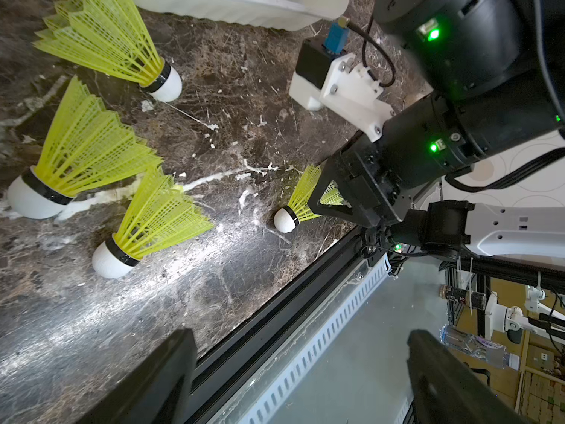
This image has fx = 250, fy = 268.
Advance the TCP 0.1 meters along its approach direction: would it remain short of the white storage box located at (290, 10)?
yes

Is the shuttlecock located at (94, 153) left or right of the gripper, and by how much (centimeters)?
11.9 centimeters to the left

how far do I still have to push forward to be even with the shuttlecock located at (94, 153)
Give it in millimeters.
79 millimeters

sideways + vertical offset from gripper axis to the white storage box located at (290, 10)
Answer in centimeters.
0.8 centimeters to the left, 12.5 centimeters up

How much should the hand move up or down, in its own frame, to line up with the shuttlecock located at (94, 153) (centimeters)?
4.3 centimeters up

